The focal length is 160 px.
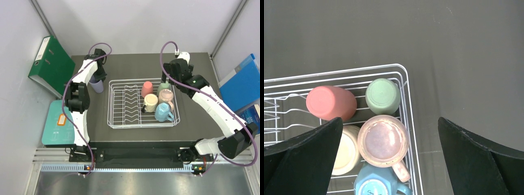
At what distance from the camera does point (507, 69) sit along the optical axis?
1.314 ft

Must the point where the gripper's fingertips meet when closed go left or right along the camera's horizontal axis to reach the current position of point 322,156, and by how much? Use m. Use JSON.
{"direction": "left", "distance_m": 0.044}

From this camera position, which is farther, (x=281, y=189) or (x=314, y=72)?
(x=314, y=72)

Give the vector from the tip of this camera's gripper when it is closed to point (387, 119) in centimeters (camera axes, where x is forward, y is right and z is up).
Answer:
(11.2, -0.7, -1.3)

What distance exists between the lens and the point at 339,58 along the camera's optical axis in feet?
1.359

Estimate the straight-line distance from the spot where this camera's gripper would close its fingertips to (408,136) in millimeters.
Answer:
124

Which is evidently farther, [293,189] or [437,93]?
[437,93]

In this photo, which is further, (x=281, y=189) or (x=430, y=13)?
(x=430, y=13)

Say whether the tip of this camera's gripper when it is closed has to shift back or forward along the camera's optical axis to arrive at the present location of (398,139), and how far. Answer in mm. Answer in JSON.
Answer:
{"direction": "forward", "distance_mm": 107}

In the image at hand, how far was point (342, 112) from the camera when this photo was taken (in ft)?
1.002

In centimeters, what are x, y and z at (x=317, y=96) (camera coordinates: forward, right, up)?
(27.4, -13.2, 0.5)

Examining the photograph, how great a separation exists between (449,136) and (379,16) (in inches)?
15.82

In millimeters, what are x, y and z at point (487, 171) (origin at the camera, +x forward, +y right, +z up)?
(72, 43, -33)

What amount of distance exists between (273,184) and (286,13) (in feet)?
1.701

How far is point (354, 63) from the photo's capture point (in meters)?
0.412

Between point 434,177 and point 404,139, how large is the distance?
0.188 m

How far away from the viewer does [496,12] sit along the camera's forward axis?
1.371 ft

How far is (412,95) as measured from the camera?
1.311 ft

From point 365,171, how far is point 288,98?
11.42 inches

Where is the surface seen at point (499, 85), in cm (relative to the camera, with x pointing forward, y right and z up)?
(39.7, 26.7, 3.4)

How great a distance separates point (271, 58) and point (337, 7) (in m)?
0.222

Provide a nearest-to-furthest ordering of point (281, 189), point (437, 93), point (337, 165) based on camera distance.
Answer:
point (281, 189), point (337, 165), point (437, 93)

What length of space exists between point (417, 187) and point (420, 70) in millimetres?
285

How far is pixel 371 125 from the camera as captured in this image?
10.20 inches

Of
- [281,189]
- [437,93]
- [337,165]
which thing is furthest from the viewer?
[437,93]

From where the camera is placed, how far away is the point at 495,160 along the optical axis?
6.6cm

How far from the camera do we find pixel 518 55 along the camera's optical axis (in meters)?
0.404
